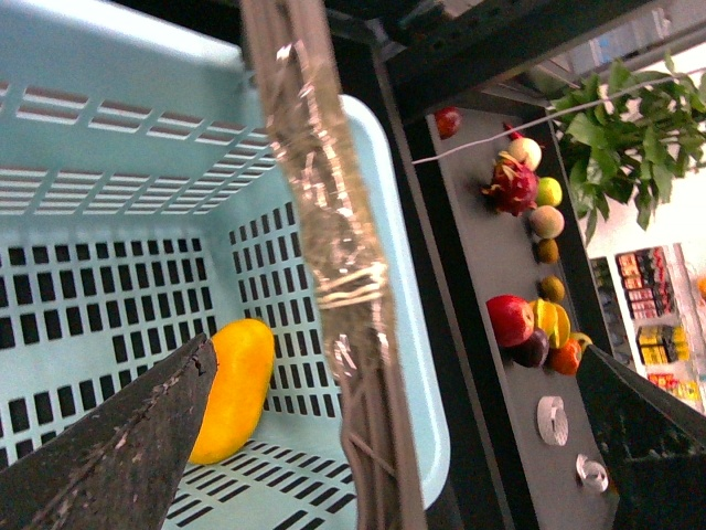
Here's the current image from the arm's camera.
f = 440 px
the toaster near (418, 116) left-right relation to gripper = Toaster not visible.
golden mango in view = Yes.
